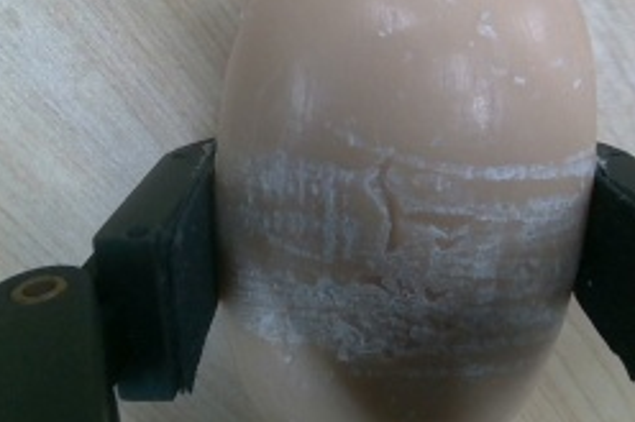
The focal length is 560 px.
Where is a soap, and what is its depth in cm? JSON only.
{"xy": [403, 164], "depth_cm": 6.7}
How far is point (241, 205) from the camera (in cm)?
7.6
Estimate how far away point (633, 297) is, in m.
0.07
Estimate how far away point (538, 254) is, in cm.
7.6
